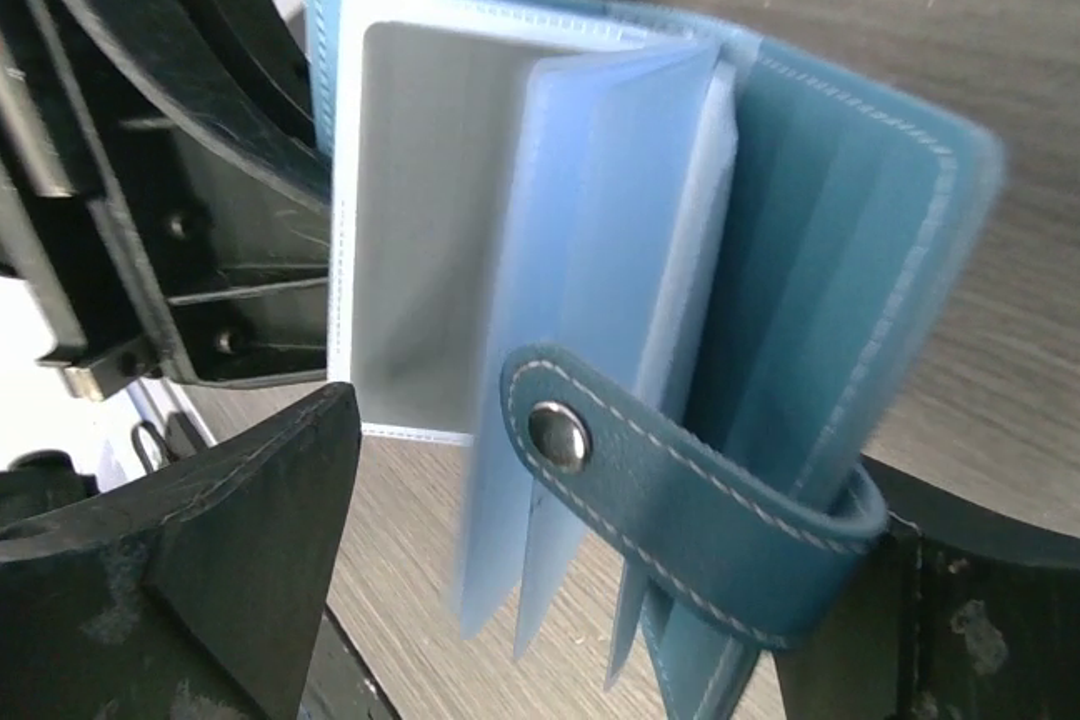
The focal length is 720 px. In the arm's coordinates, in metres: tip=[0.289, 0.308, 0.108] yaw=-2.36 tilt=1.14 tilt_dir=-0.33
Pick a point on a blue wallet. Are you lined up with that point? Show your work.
Blue wallet: at (732, 499)
Where the gripper would land if lowered vertically: (765, 394)
Offset right in the picture ≈ 0.068 m, after correcting for the viewing angle (in raw pixels, the point is left of the landing spot)
Offset up in the picture ≈ -0.007 m
Picture right, in the arm's axes = (cos(yaw), sin(yaw)) = (cos(-2.36), sin(-2.36)) = (-0.710, -0.704)
Picture up, in the arm's axes = (-sin(yaw), cos(yaw)) = (0.704, -0.710)
Move = offset right × picture right + offset up × picture up = 0.068 × (-0.710, -0.704) + (-0.007) × (0.704, -0.710) = (-0.053, -0.043) m
New position = tip + move = (0.289, 0.308) + (-0.053, -0.043) = (0.236, 0.265) m
Distance to move = √((-0.053)² + (-0.043)²) = 0.068 m
Lined up (within 0.02 m)? 0.068 ≥ 0.02, so no
